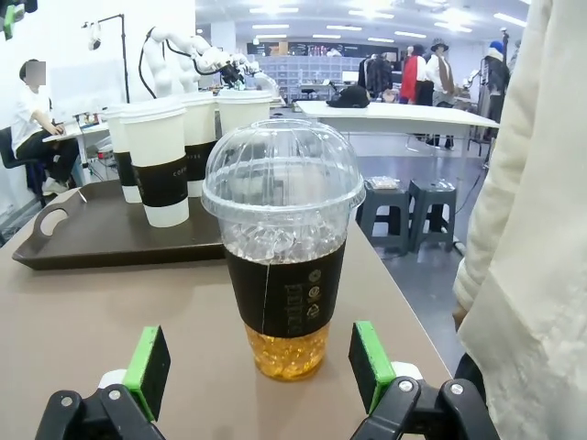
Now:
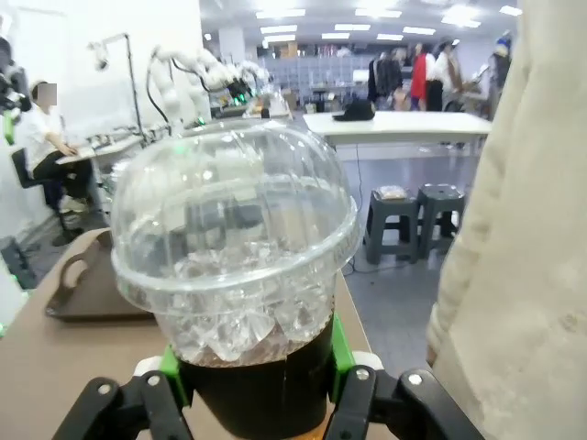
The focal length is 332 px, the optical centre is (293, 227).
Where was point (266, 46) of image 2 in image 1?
[256, 43]
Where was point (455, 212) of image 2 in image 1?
[446, 205]
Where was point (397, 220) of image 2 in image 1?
[387, 212]
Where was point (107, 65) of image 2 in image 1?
[101, 45]
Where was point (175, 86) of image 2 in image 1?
[167, 67]
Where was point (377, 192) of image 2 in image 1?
[368, 182]
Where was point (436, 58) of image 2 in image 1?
[427, 60]
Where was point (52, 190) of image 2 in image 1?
[35, 172]
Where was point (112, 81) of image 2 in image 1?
[104, 61]
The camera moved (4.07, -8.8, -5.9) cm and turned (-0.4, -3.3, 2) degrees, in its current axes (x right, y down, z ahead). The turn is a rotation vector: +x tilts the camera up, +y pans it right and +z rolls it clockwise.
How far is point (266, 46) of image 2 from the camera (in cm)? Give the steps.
Match in image 1: (256, 43)
Lens distortion: too large to triangulate
Depth ≈ 507.5 cm
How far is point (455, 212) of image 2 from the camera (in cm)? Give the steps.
Match in image 1: (446, 205)
Lens distortion: too large to triangulate
Depth ≈ 203.2 cm
